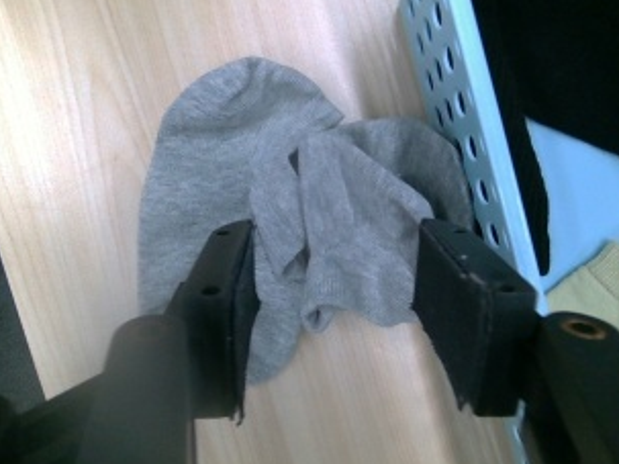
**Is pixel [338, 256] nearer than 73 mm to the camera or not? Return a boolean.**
false

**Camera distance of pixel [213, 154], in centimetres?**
19.8 cm

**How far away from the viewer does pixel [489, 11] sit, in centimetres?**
18.2 cm

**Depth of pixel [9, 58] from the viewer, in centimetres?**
20.3 cm

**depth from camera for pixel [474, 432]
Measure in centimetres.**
20.8 cm

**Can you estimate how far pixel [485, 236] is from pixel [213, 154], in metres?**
0.118 m

